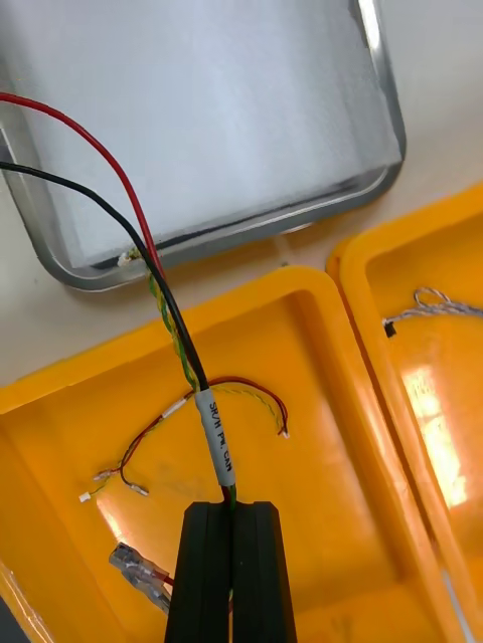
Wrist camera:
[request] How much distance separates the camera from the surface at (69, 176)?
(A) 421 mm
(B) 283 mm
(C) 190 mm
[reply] B
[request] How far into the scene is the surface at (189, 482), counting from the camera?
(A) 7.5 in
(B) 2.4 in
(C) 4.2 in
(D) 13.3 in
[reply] D
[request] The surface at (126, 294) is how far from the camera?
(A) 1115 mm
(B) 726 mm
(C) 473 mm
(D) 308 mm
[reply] D
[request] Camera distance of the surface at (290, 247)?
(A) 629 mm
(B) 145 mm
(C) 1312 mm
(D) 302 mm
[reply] D
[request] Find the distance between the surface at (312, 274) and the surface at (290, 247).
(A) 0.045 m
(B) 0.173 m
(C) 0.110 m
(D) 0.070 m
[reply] D
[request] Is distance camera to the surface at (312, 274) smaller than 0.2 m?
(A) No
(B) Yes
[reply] A
